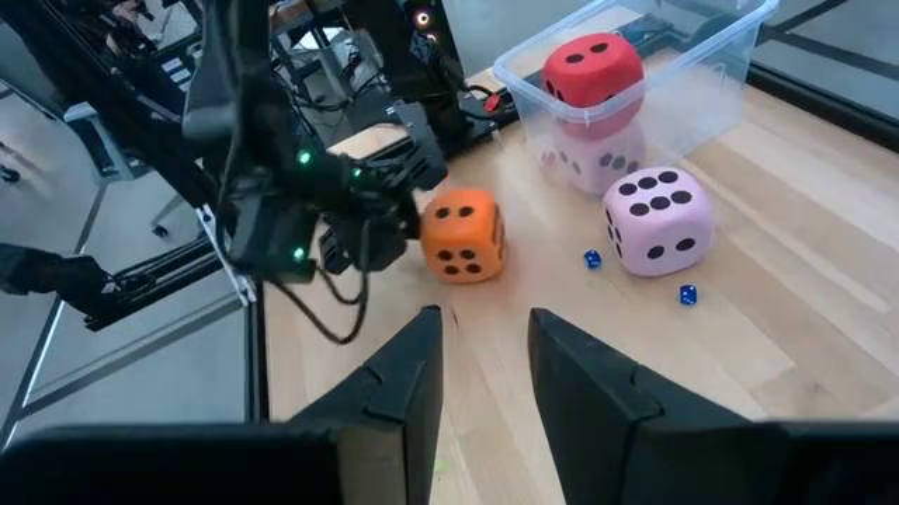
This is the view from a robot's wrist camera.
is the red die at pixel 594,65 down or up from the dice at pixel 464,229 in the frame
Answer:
up
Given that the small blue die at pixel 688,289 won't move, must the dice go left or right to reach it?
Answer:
right
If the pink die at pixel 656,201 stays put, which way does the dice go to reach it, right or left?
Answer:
right
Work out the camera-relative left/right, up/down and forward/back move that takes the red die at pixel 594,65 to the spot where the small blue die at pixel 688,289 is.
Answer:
right: 8.3 cm; down: 21.8 cm; back: 1.8 cm
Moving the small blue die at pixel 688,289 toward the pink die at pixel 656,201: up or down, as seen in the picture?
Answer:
up
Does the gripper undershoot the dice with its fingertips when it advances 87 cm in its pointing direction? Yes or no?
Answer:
no
